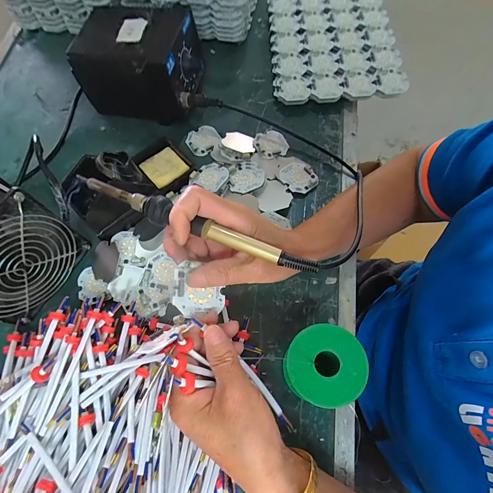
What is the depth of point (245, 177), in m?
0.367
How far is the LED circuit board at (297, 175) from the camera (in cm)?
38.3
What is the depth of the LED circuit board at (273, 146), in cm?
40.3
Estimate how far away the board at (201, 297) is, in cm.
23.8
